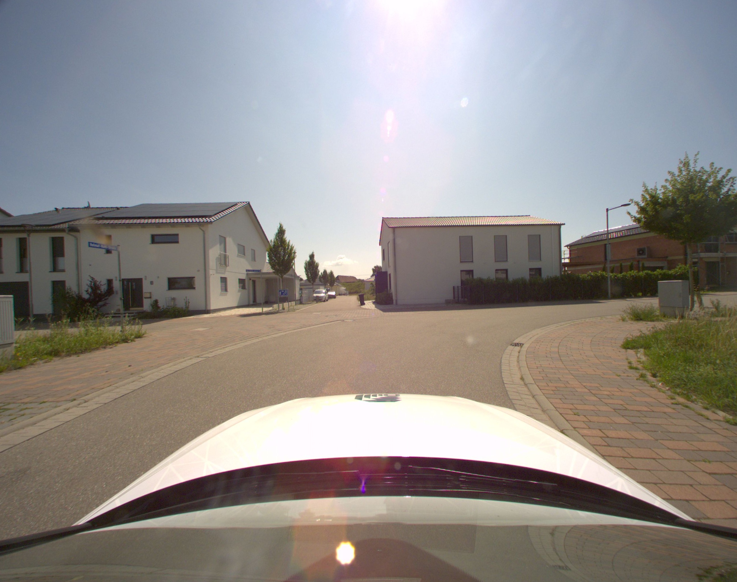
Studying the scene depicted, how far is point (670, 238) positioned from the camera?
11.6 m

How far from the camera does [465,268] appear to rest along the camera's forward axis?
21865 mm

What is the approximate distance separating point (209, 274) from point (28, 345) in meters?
12.9

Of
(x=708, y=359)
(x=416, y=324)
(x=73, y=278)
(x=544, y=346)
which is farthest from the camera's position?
(x=73, y=278)

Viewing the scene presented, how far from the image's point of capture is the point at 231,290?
71.5 ft

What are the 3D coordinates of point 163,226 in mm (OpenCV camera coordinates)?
(-13972, -4139, 18329)

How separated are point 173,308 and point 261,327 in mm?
10450

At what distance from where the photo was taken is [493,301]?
19383mm

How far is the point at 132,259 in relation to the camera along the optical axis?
60.2 feet

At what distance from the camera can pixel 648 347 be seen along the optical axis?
230 inches

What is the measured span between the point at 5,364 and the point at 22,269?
20.9 meters

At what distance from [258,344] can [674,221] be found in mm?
16347

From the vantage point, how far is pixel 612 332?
814cm

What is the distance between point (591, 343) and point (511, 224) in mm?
17228

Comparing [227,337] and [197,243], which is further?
[197,243]

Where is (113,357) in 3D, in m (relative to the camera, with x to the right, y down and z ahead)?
(-5.89, 1.53, 6.24)

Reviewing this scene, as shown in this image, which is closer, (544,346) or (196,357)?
(196,357)

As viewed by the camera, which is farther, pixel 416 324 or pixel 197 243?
pixel 197 243

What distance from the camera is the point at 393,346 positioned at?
23.7ft

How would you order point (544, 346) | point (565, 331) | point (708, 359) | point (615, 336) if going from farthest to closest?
point (565, 331)
point (615, 336)
point (544, 346)
point (708, 359)

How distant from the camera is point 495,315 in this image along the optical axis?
13.8m

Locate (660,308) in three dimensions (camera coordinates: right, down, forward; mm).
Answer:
(11300, 731, 10878)

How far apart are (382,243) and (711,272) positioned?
30.2 metres
